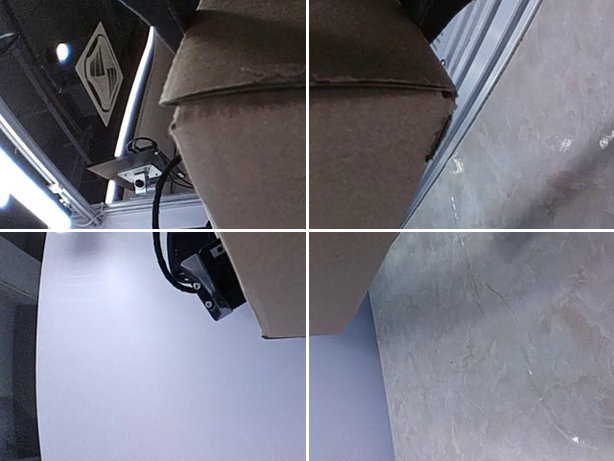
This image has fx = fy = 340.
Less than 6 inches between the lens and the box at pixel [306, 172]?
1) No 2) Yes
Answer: 2)
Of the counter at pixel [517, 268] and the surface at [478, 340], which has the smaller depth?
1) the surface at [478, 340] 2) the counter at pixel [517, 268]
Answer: 2)
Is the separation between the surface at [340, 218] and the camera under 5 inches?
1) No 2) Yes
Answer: 2)
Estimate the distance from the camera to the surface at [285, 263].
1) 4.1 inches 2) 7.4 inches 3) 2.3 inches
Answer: 1)
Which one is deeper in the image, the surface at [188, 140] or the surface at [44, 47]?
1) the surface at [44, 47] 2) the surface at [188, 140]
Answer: 1)
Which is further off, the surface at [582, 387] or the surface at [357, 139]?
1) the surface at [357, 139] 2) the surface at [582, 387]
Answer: 2)
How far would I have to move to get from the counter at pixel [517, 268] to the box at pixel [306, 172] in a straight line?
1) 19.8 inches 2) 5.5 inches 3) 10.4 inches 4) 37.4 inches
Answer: 3)
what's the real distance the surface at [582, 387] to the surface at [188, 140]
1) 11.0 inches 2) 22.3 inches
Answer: 1)
